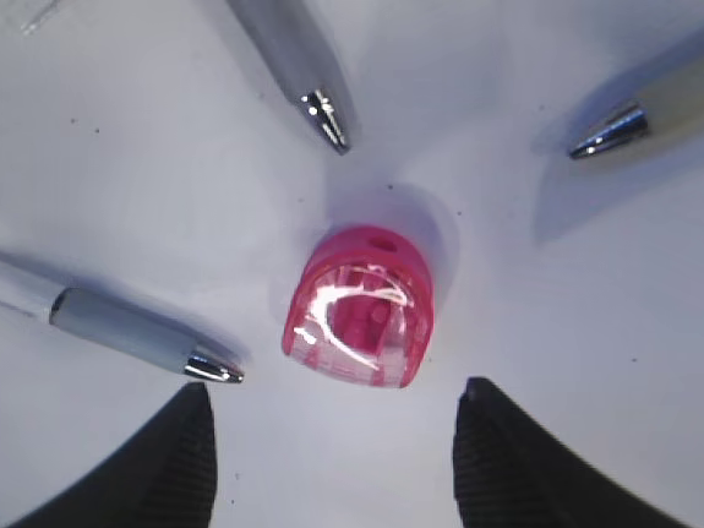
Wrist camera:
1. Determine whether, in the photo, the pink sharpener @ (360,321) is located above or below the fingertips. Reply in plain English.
In the photo, the pink sharpener @ (360,321) is above the fingertips.
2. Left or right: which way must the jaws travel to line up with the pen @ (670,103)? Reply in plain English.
From the hand's current position, the pen @ (670,103) is to the right.
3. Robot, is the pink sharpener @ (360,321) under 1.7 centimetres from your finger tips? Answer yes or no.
no
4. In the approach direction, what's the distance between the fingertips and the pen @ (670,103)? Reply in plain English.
To be level with the pen @ (670,103), the gripper must still advance 2.9 centimetres.
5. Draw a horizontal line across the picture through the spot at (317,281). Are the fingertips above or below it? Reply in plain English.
In the picture, the fingertips are below the spot at (317,281).
